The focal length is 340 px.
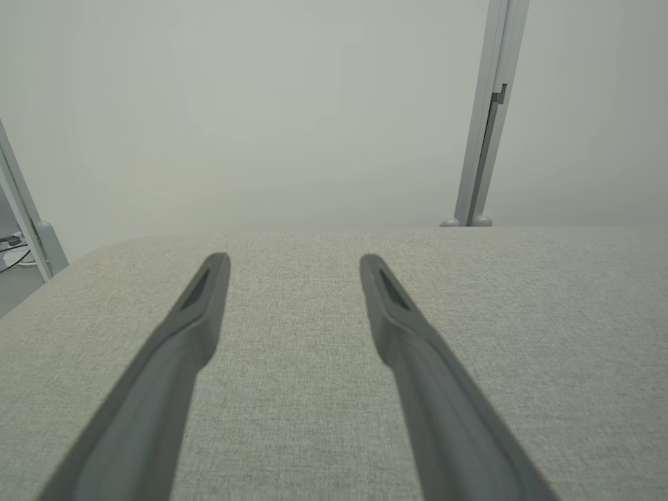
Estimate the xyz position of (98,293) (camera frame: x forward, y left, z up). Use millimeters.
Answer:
(328, 240, -45)

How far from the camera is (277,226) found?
29.59 inches

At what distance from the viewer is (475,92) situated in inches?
24.37

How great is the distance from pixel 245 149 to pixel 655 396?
2.166 ft

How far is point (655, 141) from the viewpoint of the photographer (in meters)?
0.667

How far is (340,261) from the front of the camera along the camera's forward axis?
0.365 meters

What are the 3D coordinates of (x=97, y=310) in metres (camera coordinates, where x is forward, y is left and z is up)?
(0.302, 0.222, -0.057)

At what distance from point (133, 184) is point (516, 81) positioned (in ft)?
2.592

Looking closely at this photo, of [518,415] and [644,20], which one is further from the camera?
[644,20]

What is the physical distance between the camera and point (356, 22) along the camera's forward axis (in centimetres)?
56.2

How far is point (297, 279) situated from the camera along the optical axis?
336 mm

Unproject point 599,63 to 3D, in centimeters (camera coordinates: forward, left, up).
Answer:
(60.1, -46.1, 32.5)

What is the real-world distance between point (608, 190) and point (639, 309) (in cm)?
56.1

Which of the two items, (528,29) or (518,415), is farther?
(528,29)

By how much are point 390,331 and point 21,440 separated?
259 millimetres

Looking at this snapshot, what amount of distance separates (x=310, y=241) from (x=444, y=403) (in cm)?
35.8

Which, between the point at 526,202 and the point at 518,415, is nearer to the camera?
the point at 518,415

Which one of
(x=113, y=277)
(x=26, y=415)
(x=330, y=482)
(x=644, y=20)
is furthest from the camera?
(x=644, y=20)

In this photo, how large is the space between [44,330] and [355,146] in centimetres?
56.2

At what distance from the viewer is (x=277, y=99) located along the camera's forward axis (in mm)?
623

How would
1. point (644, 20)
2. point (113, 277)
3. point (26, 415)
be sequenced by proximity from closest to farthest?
point (26, 415) → point (113, 277) → point (644, 20)

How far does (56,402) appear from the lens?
217 mm

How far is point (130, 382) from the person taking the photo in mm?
61
